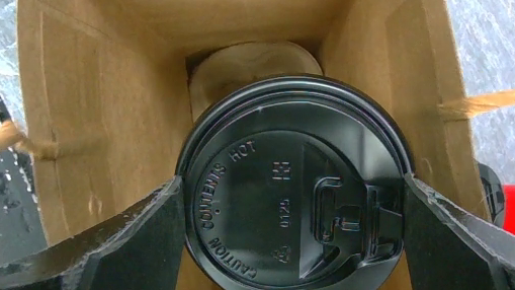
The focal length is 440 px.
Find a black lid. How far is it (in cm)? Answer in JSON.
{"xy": [293, 165], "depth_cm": 14.3}
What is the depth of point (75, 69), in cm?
16.3
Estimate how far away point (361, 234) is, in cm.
14.6
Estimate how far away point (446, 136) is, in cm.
15.2
